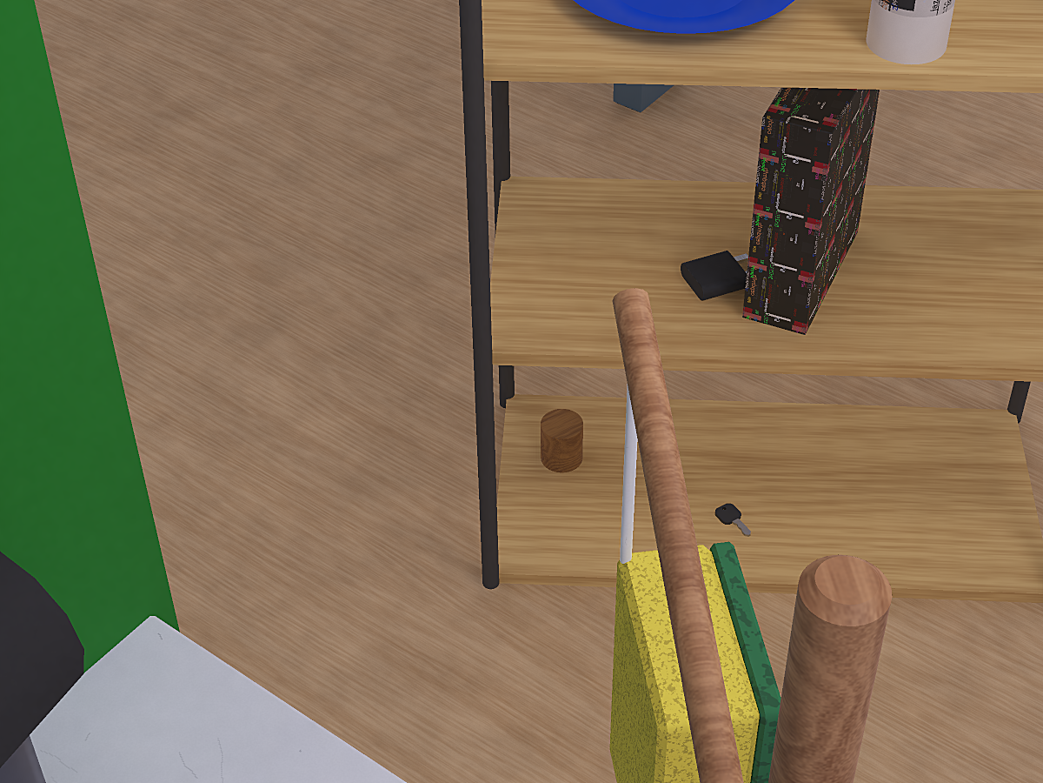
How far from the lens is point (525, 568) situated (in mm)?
1706

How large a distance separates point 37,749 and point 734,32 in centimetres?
85.9

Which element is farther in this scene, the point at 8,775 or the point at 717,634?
the point at 8,775

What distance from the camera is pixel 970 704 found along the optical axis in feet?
5.248

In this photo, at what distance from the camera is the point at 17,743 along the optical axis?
49.4 cm

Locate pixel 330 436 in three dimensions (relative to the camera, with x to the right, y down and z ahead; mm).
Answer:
(-203, 48, 1861)

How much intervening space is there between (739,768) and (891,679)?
1331 millimetres

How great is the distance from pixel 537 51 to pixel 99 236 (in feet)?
3.144

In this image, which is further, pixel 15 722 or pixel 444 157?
pixel 444 157

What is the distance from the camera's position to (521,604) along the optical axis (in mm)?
1691

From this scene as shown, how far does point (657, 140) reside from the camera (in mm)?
2245

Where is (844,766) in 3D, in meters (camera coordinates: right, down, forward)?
(0.047, 0.054, 0.252)

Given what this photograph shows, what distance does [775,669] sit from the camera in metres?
1.631

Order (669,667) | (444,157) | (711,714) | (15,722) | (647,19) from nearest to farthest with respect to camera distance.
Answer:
(711,714) → (669,667) → (15,722) → (647,19) → (444,157)

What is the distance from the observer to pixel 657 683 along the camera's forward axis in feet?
1.376

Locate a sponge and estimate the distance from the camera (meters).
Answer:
(655, 679), 0.420 meters

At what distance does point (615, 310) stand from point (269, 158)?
74.09 inches

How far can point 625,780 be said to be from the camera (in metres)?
0.480
